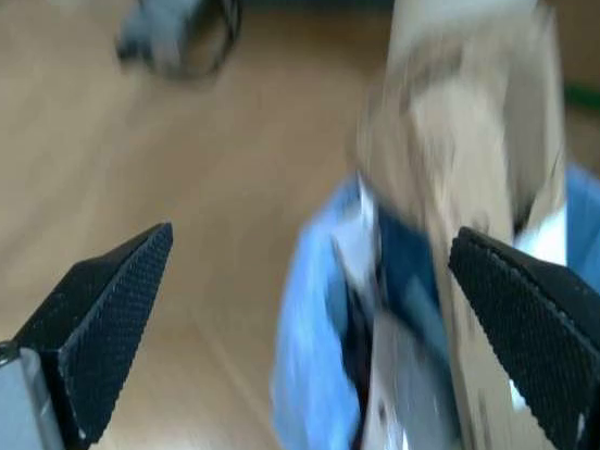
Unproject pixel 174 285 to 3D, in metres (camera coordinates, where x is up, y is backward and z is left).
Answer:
(-0.064, -0.489, 0.178)

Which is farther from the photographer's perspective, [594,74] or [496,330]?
[594,74]

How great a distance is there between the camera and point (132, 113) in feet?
2.221

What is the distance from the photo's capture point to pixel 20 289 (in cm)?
48.3

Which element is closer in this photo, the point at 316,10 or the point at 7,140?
the point at 7,140

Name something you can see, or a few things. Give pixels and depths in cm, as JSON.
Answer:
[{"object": "bin", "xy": [313, 362], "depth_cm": 19.4}, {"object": "cardboard", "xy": [471, 134], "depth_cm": 18.0}]

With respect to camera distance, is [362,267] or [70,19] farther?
[70,19]

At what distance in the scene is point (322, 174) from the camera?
1.965 feet

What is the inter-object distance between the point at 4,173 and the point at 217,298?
0.450 m

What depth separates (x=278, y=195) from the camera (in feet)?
1.888

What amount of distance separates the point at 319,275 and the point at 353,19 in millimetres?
761

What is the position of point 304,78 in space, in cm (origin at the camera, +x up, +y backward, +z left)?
(22.8, -73.7, -0.9)

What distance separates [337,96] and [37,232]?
557 mm

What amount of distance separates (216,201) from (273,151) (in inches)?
4.95

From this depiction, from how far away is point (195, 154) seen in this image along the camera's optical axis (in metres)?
0.622

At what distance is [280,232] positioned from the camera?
538mm

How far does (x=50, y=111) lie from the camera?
681 mm

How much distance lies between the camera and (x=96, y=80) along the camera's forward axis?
73.0 centimetres
